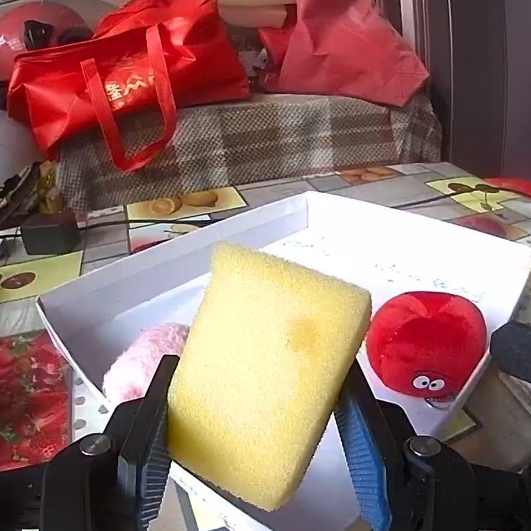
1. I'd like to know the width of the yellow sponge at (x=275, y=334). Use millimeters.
37
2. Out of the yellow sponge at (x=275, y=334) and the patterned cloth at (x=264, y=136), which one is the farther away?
patterned cloth
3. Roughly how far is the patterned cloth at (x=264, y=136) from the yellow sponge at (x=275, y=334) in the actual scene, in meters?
0.648
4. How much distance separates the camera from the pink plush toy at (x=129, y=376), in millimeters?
179
